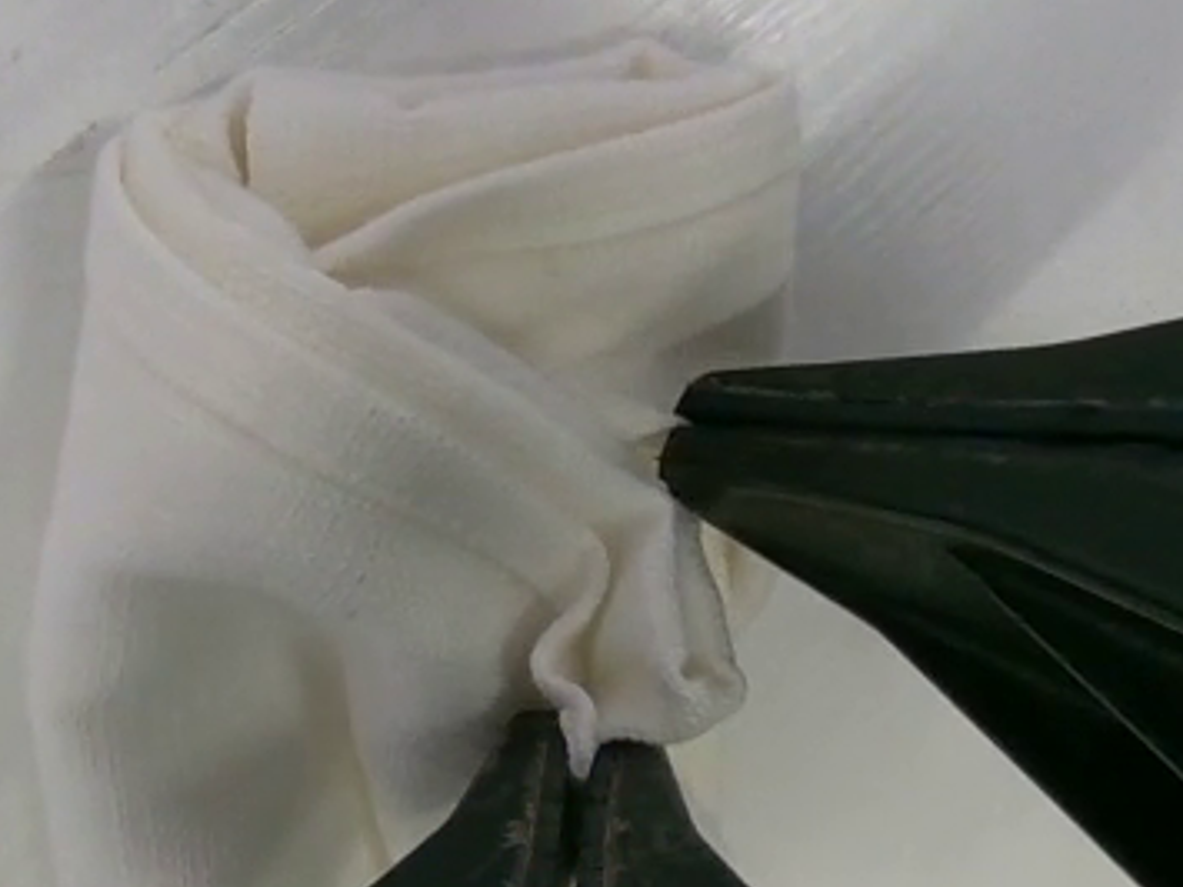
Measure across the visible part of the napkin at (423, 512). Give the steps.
Physical size ≈ 6.5 cm
Edges: (58, 473), (711, 543)
Size in pixels = √((711 - 58)² + (543 - 473)²) = 657 px
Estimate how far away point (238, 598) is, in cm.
12.2
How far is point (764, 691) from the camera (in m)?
0.199
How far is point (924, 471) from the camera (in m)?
0.119
